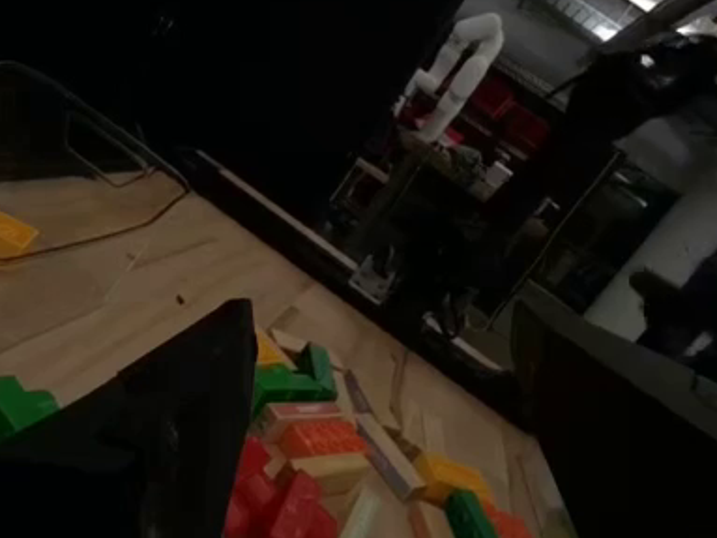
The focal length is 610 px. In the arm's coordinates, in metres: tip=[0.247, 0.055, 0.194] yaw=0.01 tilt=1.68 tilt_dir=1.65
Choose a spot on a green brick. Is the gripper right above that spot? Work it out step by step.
Green brick: at (2, 407)
Spot straight below the gripper: below the picture
Offset right in the picture ~ -0.079 m
Offset up in the picture ~ 0.154 m
Picture right, in the arm's axes = (cos(yaw), sin(yaw)) = (cos(0.01), sin(0.01)) = (1.000, 0.010)
Picture up, in the arm's axes = (-sin(yaw), cos(yaw)) = (-0.010, 1.000)
Move = offset right * picture right + offset up * picture up = -0.079 * (1.000, 0.010) + 0.154 * (-0.010, 1.000) = (-0.081, 0.153) m
Target = tip + move = (0.247, 0.055) + (-0.081, 0.153) = (0.166, 0.208) m
Length of the move = sqrt((-0.081)**2 + 0.153**2) = 0.173 m
Lined up (within 0.02 m)? 0.173 >= 0.02, so no
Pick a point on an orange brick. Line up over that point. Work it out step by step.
Orange brick: at (315, 437)
Spot straight below the gripper: below the picture
Offset right in the picture ~ 0.090 m
Offset up in the picture ~ 0.280 m
Picture right, in the arm's axes = (cos(yaw), sin(yaw)) = (cos(0.01), sin(0.01)) = (1.000, 0.010)
Picture up, in the arm's axes = (-sin(yaw), cos(yaw)) = (-0.010, 1.000)
Move = offset right * picture right + offset up * picture up = 0.090 * (1.000, 0.010) + 0.280 * (-0.010, 1.000) = (0.087, 0.281) m
Target = tip + move = (0.247, 0.055) + (0.087, 0.281) = (0.334, 0.336) m
Length of the move = sqrt(0.087**2 + 0.281**2) = 0.294 m
Lined up before moving (within 0.02 m)? 0.294 >= 0.02, so no
